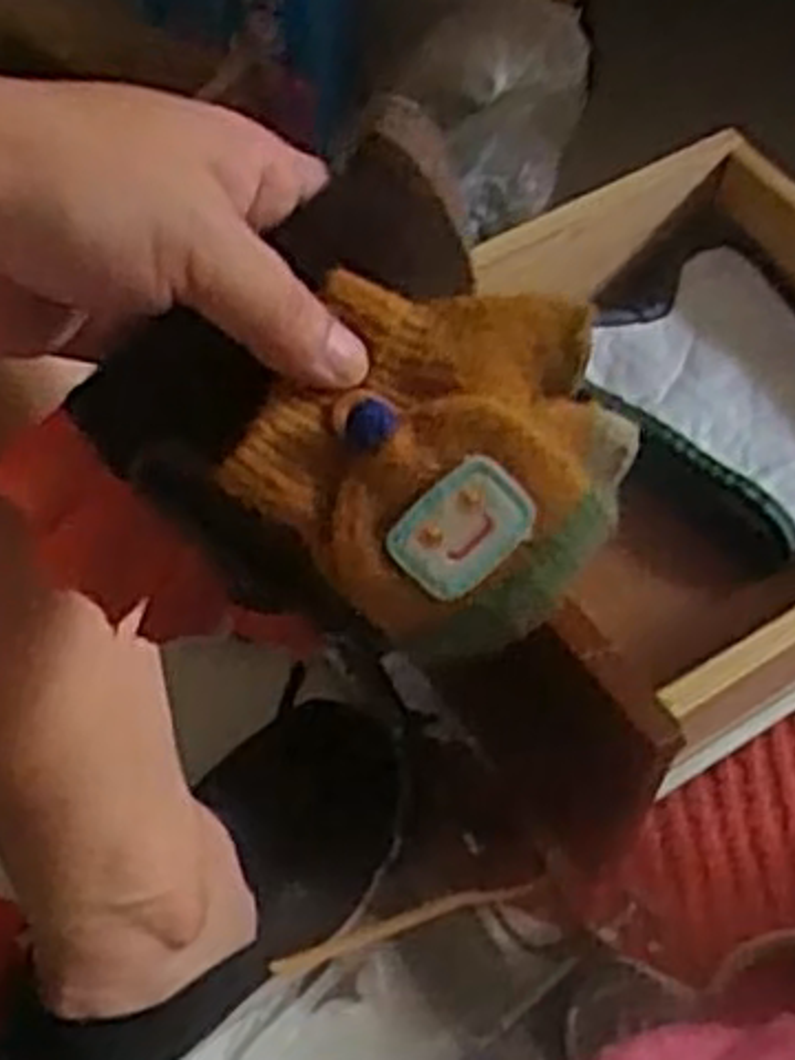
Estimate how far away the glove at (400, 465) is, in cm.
35.3
